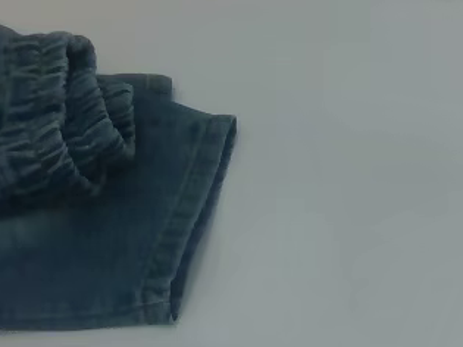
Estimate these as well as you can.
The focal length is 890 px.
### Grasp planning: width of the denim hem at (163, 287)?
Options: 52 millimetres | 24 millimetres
24 millimetres

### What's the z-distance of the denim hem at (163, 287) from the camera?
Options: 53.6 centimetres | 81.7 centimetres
53.6 centimetres

